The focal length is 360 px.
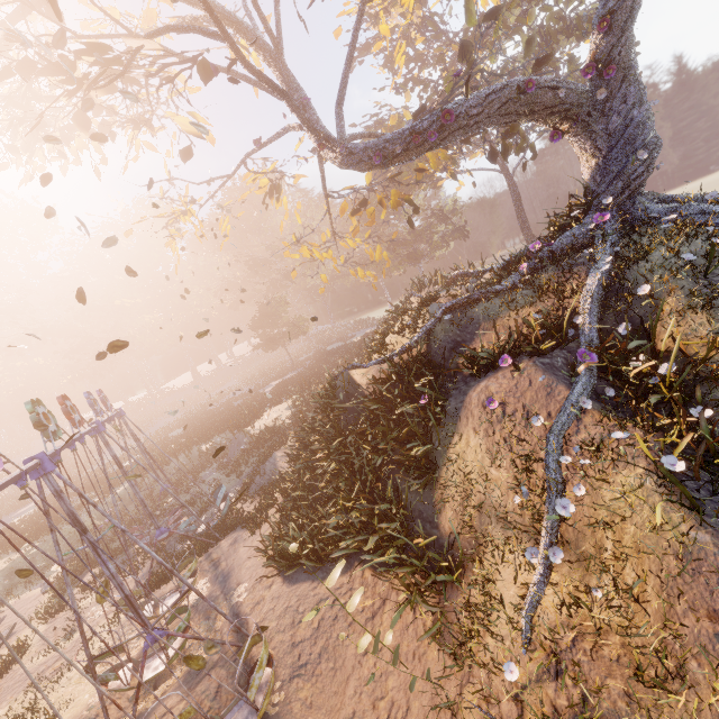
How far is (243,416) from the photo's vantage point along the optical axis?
26.5 metres

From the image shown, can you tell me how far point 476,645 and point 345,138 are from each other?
14.4 m

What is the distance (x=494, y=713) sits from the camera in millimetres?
4621

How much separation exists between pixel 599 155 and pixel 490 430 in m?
8.85

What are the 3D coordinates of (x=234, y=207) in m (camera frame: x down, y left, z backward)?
(-21.29, 17.52, -50.28)

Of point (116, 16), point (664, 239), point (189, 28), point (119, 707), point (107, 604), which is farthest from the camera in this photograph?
point (116, 16)

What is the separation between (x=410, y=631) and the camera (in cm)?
724

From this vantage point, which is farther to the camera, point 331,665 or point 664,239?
point 664,239

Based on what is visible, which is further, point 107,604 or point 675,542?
point 107,604

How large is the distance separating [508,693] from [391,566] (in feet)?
12.9

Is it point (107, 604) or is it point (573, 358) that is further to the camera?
point (107, 604)

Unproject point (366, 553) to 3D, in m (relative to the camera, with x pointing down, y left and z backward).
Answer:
(4.94, -0.19, -9.16)

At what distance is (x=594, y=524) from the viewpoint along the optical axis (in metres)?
5.45

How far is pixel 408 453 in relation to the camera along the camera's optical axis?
29.6 ft

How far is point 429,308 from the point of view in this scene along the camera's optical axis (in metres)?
12.8

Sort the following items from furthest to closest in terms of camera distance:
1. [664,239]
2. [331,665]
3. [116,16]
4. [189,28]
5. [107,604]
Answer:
[116,16]
[107,604]
[189,28]
[664,239]
[331,665]

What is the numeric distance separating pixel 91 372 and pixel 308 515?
61836mm

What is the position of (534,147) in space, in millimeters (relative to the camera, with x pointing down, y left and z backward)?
(-11634, -9597, -19750)

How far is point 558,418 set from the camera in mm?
6637

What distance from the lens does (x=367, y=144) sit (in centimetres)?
1172

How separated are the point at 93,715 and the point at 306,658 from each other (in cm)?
569

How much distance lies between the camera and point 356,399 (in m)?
11.6

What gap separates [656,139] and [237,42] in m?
20.9
